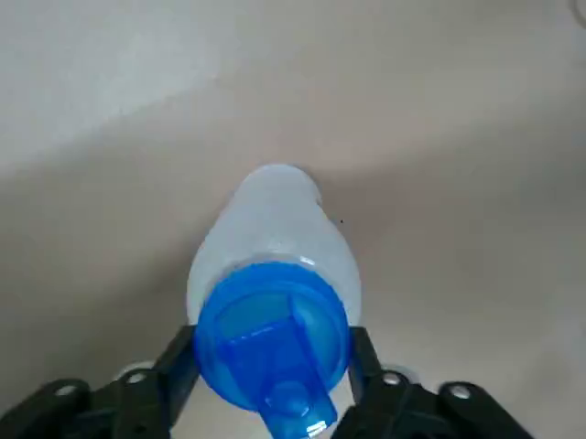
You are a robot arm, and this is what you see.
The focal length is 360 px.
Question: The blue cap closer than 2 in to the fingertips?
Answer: yes

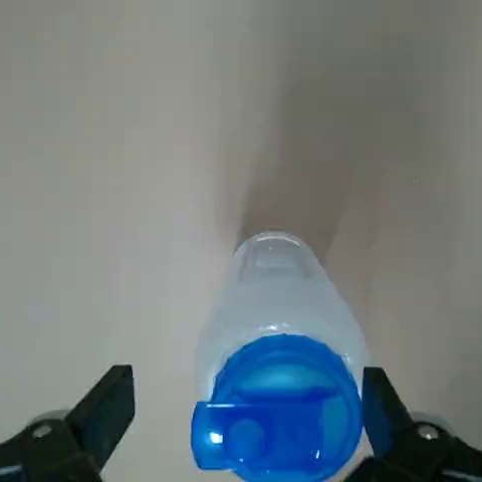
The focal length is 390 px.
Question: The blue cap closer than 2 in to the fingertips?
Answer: yes

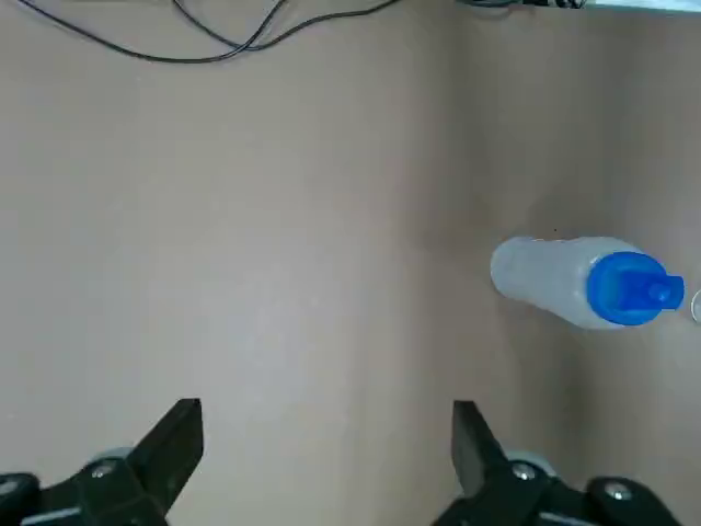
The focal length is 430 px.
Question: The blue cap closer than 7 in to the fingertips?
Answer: no

